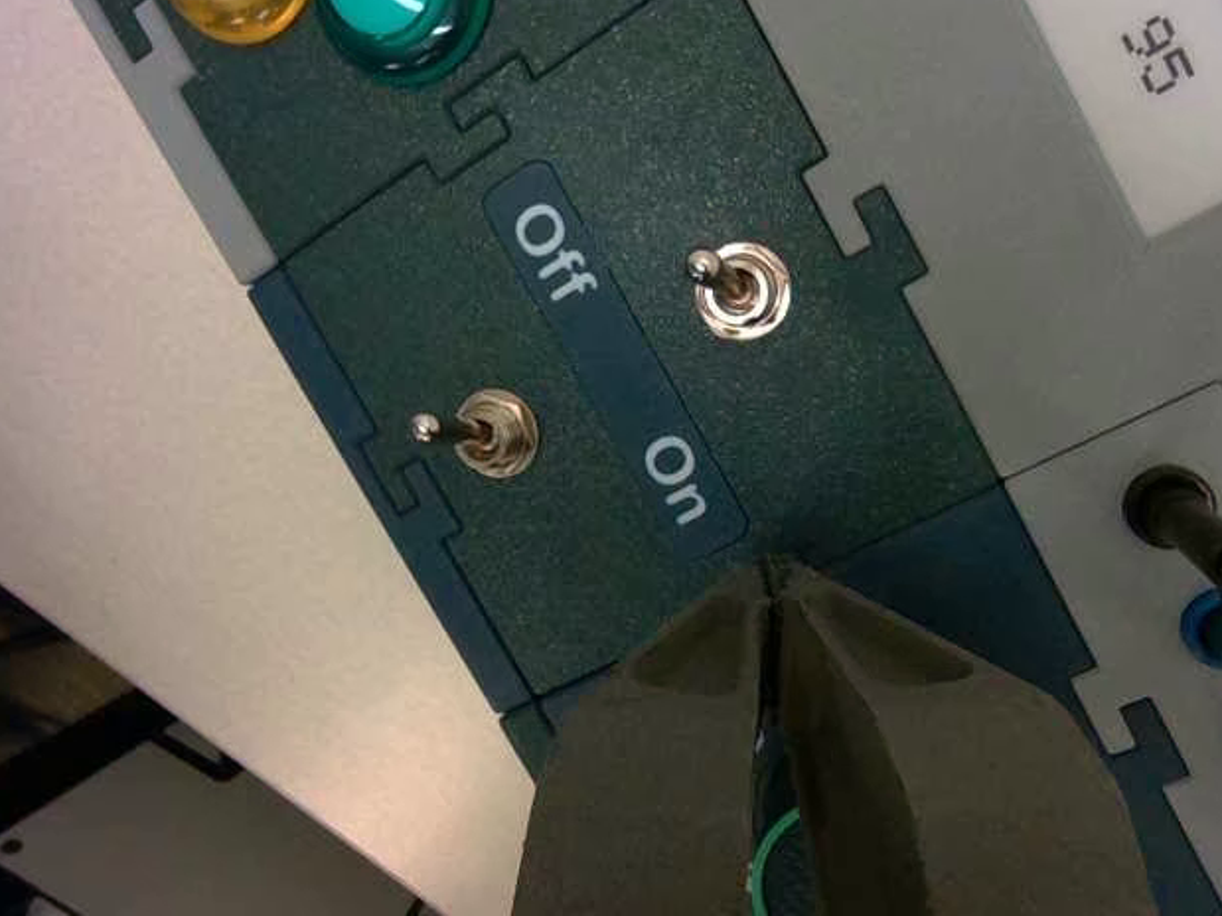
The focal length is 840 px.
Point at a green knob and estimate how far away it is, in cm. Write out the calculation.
Location: (403, 16)
Opposite edges: (324, 26), (484, 26)
Apparent size = 484 - 324 = 160 px
Physical size ≈ 2.8 cm
Depth = focal length × physical size / apparent size = 840 × 2.8 / 160 = 14.7 cm
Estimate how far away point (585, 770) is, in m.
0.072
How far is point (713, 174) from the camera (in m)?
0.142
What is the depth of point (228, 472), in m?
0.272
